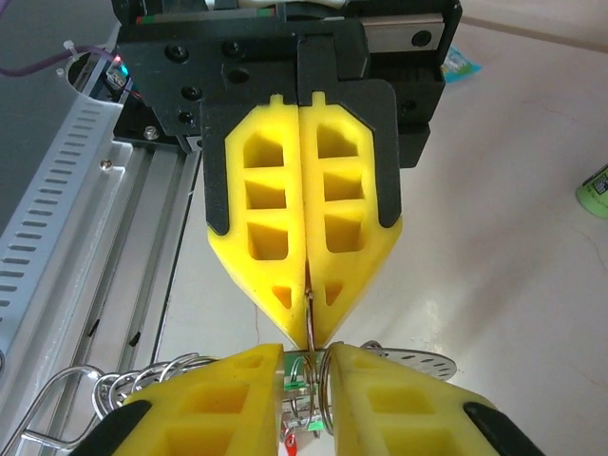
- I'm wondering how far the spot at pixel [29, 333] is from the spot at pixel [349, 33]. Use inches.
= 11
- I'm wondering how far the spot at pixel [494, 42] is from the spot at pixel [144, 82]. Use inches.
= 25
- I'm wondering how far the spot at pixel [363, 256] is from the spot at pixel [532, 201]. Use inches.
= 15
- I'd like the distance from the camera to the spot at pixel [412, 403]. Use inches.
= 3
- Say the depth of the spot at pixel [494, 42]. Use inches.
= 23
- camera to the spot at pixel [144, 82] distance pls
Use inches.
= 4
